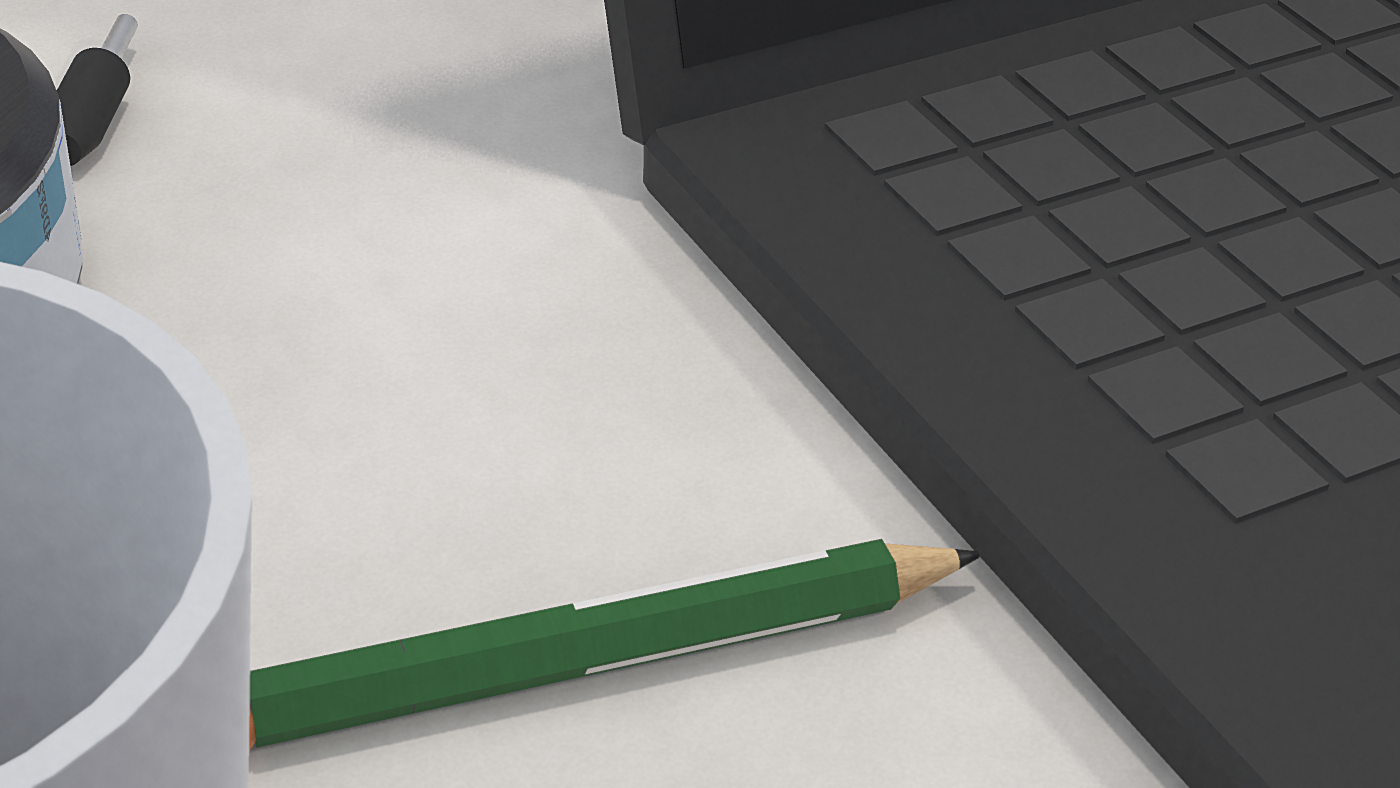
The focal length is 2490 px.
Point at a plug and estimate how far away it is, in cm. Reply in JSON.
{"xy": [95, 89], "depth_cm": 42.4}
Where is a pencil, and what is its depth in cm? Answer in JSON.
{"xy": [587, 638], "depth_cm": 32.4}
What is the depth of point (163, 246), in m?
0.405
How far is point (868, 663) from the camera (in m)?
0.333
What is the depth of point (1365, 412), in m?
0.357
